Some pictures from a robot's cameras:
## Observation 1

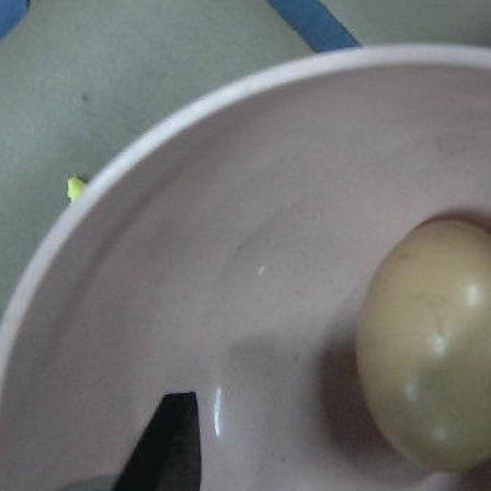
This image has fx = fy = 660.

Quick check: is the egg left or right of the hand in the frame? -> right
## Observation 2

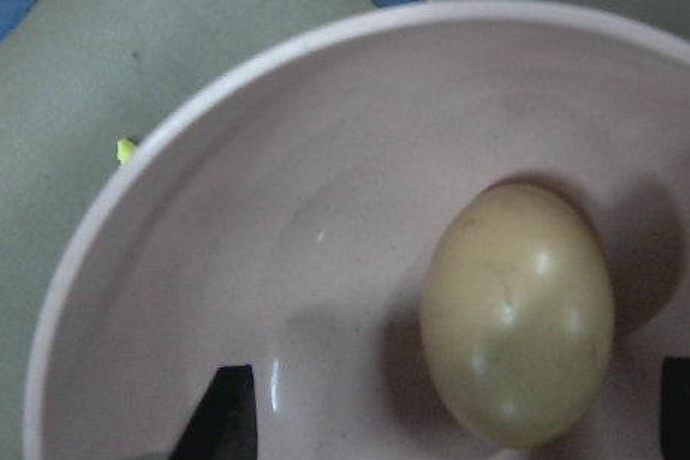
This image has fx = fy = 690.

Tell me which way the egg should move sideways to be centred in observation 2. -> left
